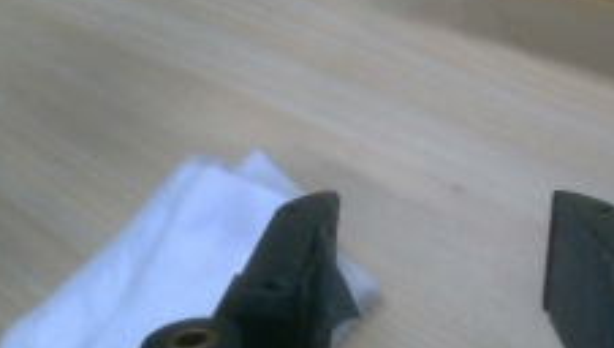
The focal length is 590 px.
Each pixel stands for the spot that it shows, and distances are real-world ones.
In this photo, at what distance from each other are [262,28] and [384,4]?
0.052 m

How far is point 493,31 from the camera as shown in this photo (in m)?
0.196

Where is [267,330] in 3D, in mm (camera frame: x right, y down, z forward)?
(-4, 19, 71)

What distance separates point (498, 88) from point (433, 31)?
0.036 m

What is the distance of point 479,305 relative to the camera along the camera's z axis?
0.157 meters

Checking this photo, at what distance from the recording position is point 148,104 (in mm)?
250

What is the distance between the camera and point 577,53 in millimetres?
179

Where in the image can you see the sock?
[142, 281]

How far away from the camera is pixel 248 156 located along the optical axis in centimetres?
21.6

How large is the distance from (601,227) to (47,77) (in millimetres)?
263

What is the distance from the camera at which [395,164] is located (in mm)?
189

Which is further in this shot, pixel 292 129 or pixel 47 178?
pixel 47 178

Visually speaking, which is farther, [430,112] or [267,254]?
[430,112]

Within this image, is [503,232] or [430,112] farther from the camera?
[430,112]

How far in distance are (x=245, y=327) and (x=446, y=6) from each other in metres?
0.168

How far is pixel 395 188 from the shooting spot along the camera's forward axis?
185 millimetres

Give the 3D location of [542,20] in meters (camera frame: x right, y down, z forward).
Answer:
(0.078, -0.051, 0.190)

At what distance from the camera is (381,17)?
22.0cm
